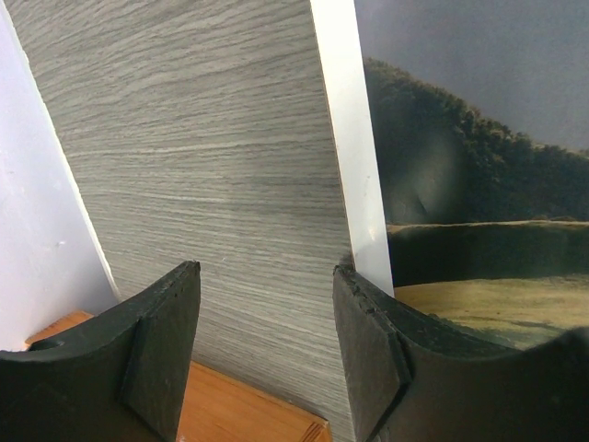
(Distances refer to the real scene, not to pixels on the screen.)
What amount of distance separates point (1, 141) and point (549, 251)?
0.346 meters

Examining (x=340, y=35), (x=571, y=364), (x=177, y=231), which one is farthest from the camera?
(x=177, y=231)

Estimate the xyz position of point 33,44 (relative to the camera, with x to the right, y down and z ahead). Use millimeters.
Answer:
(-142, -96, 208)

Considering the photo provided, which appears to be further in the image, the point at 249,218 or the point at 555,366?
the point at 249,218

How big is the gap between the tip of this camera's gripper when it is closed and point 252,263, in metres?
0.032

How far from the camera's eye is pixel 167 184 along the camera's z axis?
19.1cm

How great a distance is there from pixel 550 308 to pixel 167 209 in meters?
0.165

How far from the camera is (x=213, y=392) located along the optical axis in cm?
22.5

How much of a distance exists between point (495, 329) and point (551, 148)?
5.7cm

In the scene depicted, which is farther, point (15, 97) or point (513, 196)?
point (15, 97)

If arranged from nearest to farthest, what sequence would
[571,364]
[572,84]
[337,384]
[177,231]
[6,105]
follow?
[571,364] → [572,84] → [337,384] → [177,231] → [6,105]

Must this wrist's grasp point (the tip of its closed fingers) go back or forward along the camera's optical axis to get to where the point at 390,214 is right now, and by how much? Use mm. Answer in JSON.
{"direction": "back", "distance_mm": 22}

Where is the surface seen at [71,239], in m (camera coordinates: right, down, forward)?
(-0.195, 0.016, 0.336)

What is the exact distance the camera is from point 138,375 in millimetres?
80

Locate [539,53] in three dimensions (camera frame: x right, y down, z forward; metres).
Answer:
(0.054, -0.037, 0.091)

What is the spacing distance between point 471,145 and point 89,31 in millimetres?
171

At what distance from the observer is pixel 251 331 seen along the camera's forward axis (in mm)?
203

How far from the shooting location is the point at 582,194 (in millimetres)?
97

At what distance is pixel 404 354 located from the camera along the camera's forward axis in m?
0.074

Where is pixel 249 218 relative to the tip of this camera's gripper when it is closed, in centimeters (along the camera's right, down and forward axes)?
(-0.8, -2.0, 1.9)

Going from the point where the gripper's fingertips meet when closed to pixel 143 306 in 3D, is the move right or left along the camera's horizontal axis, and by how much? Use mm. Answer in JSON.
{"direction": "left", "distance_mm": 27}

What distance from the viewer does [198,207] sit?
0.185 m

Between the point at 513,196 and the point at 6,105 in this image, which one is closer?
the point at 513,196

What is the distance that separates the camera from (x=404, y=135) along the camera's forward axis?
114 millimetres

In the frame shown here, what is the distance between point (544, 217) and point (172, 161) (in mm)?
145

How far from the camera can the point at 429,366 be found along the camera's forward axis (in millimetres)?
61

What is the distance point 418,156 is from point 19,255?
0.320 m
